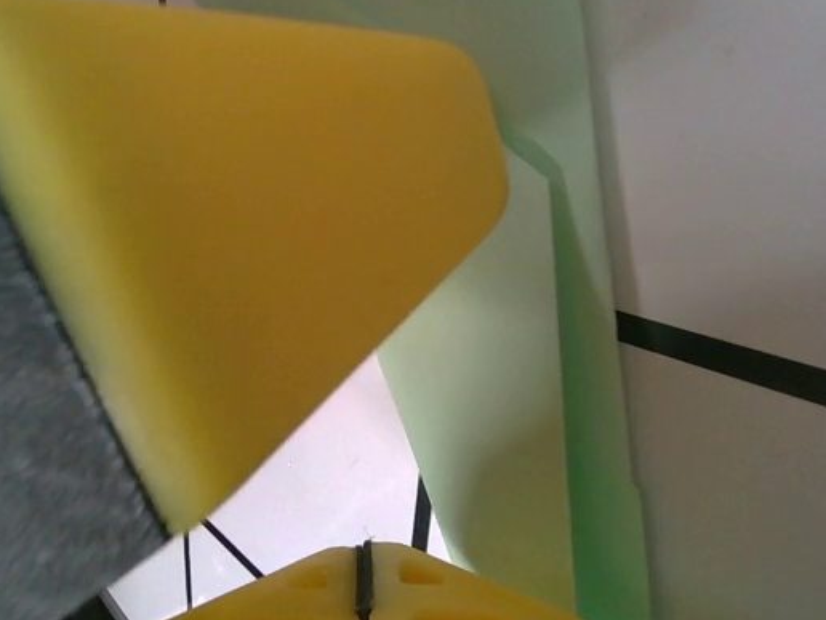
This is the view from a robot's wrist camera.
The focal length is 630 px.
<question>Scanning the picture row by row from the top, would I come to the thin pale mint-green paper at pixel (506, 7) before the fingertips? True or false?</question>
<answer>True.</answer>
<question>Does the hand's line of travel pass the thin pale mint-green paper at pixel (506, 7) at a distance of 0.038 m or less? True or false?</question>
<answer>False.</answer>
